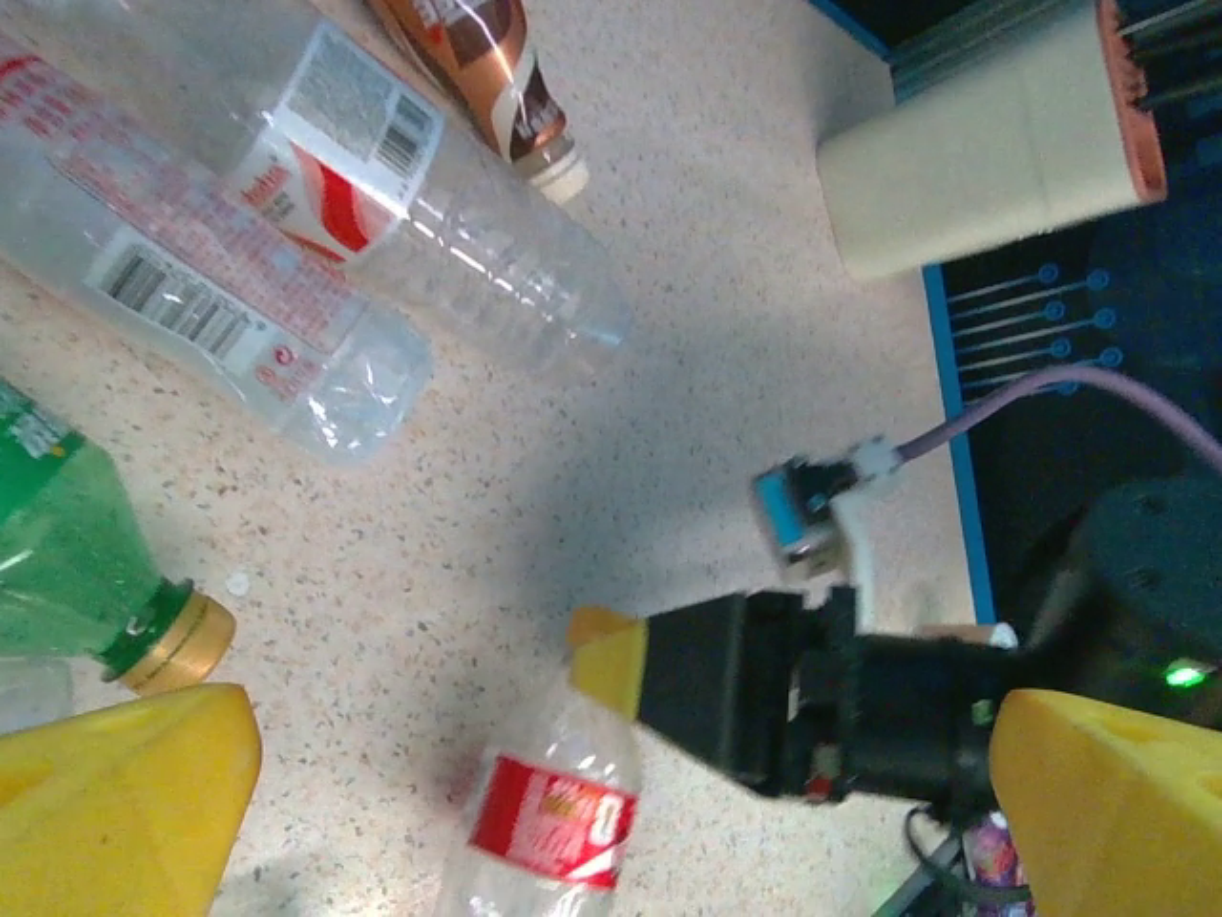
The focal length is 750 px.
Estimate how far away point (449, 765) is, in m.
0.295
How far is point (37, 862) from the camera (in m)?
0.061
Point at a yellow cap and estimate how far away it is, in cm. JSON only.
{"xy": [188, 650], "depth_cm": 19.8}
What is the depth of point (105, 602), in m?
0.186
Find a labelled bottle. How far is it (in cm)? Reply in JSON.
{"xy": [125, 228], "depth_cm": 19.5}
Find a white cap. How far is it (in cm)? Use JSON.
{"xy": [566, 176], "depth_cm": 34.6}
